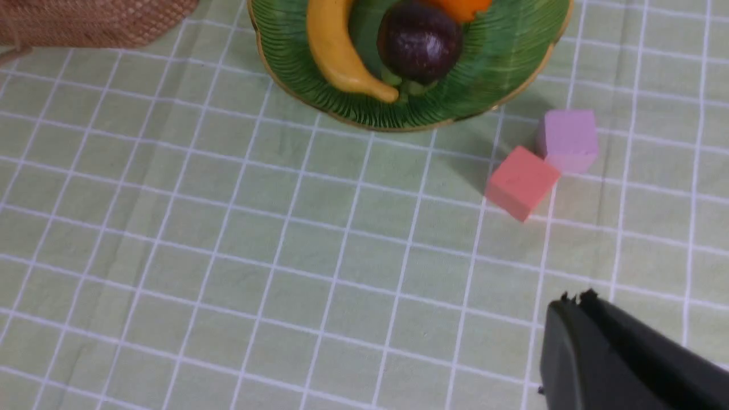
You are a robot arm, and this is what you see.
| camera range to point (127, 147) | 45.9cm. |
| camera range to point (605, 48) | 41.5cm. |
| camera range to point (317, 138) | 42.4cm. |
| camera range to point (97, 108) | 47.7cm. |
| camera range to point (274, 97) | 44.1cm. |
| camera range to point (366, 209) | 39.9cm. |
